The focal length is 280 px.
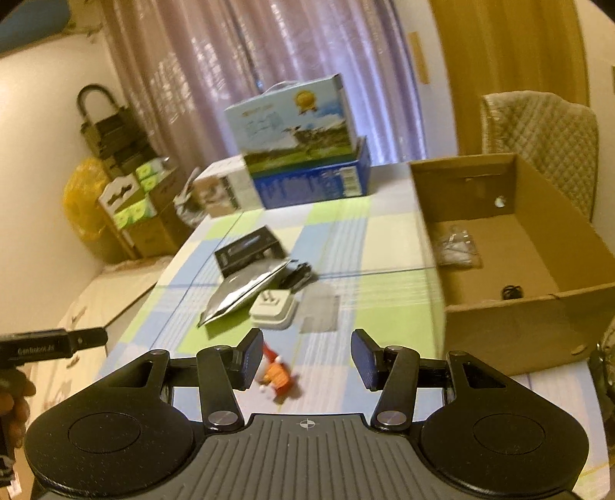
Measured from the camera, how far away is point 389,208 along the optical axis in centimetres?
60.2

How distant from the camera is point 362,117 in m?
1.438

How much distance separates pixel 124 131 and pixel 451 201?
7.135ft

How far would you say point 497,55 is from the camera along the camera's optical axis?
0.481 metres

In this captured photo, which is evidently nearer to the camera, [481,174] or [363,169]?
[481,174]

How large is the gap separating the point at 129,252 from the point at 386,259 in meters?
1.514

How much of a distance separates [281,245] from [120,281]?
126.8cm

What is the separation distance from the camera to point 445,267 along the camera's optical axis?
0.415 m

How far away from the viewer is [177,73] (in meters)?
1.423

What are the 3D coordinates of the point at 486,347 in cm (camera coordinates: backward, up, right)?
(-22.5, -7.6, 16.9)

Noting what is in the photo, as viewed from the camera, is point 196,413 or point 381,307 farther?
point 381,307

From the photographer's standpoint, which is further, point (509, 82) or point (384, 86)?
point (384, 86)

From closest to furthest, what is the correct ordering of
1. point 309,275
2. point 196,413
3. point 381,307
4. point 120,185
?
point 196,413 < point 381,307 < point 309,275 < point 120,185

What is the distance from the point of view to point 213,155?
1809mm

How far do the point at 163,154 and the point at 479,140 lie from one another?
2051mm

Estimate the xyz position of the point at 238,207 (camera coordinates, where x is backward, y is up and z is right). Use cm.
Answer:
(-79.5, 16.8, -19.3)

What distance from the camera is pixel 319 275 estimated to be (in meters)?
0.502

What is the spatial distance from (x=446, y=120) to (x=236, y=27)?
1294 millimetres

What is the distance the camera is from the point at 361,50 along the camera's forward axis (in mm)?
1184

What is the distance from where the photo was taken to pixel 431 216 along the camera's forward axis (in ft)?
1.659

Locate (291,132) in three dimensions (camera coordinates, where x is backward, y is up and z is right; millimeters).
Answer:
(-612, 306, -34)

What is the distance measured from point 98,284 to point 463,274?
1.862 meters

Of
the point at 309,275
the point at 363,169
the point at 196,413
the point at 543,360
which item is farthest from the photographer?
the point at 363,169
